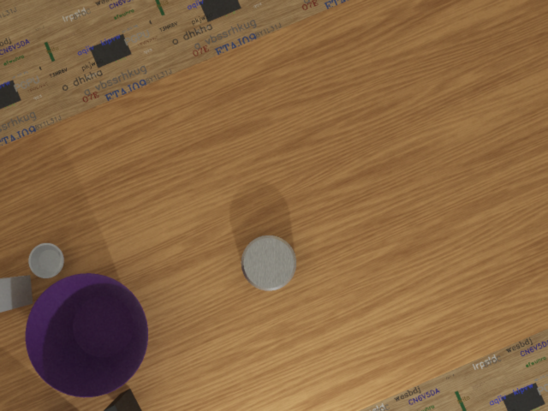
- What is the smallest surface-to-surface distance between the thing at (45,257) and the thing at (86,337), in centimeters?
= 4.4
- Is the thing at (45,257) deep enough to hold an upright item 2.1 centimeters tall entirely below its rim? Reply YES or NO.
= NO
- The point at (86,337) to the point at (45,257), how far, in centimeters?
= 14.2
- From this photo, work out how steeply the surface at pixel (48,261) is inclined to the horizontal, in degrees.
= 0
